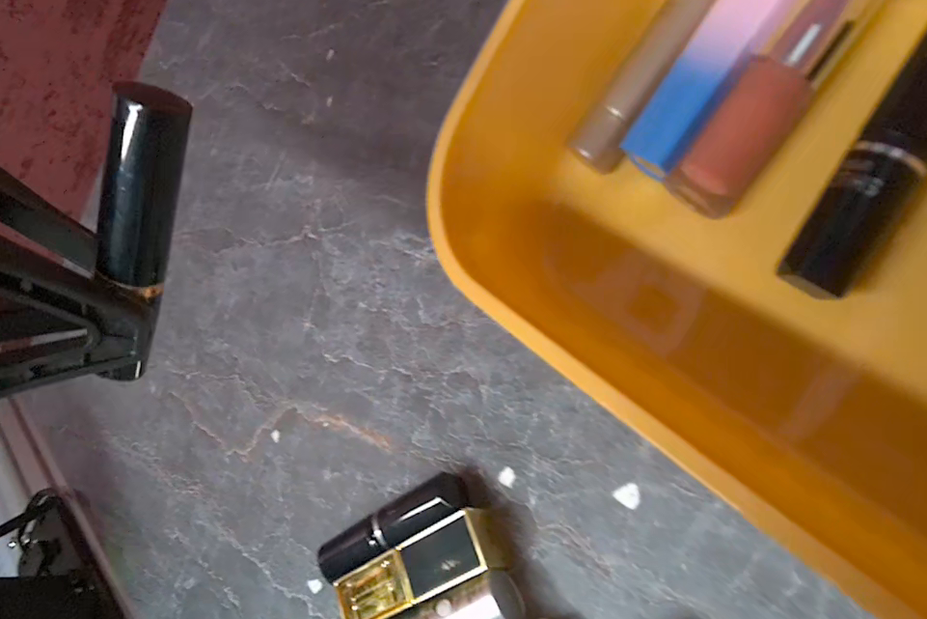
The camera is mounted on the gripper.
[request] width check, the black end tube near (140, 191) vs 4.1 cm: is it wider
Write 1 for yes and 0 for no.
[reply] 0
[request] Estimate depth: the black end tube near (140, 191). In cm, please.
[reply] Close to 17.1 cm.
